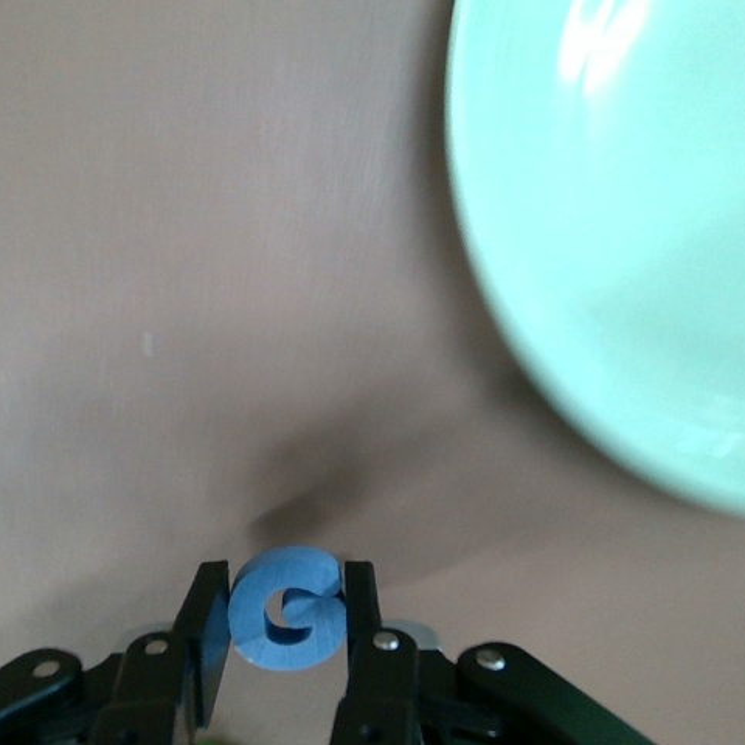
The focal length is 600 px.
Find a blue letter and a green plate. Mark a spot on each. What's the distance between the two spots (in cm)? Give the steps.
Blue letter: pixel (286, 610), depth ~ 14.3 cm
Green plate: pixel (601, 47), depth ~ 14.8 cm
Gap across the image ~ 15.8 cm
Depth gap = 14.8 - 14.3 = 0.5 cm
Total distance = sqrt(gap across the image**2 + depth gap**2) = sqrt(15.8**2 + 0.5**2) = 15.8 cm
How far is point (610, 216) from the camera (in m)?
0.153
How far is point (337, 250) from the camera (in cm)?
15.8
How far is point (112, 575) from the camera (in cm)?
17.2
